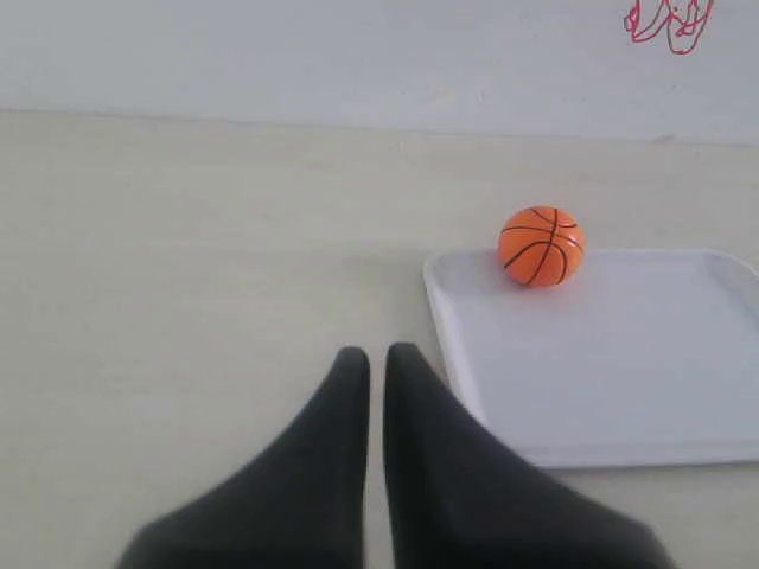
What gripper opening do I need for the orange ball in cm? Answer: 6.1
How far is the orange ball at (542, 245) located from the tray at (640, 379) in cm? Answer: 10.6
